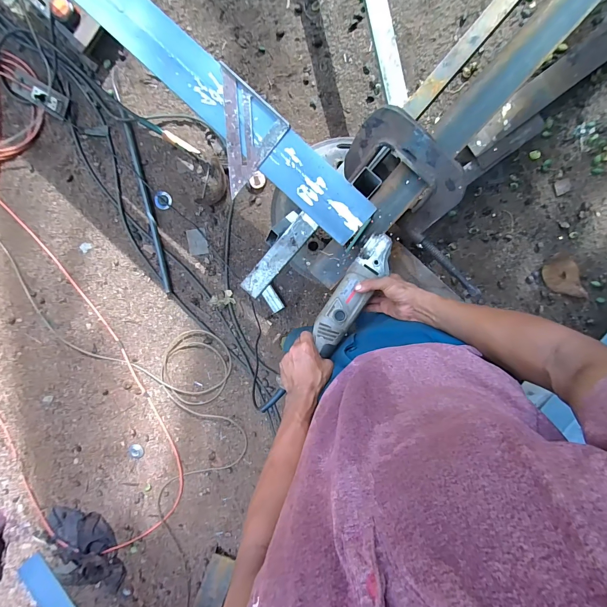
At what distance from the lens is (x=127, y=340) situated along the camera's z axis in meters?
1.498

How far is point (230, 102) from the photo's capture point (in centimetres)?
63.0

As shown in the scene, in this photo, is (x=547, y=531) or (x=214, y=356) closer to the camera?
(x=547, y=531)

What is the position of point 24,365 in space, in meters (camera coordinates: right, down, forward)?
(-1.343, 0.299, 1.567)

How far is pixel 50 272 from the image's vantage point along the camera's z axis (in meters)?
1.493

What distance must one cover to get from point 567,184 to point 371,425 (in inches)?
54.92

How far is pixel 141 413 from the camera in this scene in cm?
155.3

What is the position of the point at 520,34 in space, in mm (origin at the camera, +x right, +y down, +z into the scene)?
(436, -540, 655)

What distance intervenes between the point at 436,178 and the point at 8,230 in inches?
70.21

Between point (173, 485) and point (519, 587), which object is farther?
point (173, 485)

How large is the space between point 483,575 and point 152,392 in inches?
62.87

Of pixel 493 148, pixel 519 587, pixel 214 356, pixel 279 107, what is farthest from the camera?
pixel 214 356

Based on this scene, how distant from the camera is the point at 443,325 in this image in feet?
1.665

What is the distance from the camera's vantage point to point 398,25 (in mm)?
1195

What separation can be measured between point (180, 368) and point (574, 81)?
1.850m

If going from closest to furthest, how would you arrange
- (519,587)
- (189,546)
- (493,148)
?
(519,587)
(493,148)
(189,546)

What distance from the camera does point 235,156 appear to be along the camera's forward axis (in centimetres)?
64.3

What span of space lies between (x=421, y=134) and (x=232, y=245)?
925 mm

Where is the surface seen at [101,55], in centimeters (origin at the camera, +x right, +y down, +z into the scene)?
(-80.1, -98.5, 129.4)

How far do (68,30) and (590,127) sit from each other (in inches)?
77.33

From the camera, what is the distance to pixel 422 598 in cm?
15.8

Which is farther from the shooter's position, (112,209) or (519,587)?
(112,209)

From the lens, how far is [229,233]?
1377mm
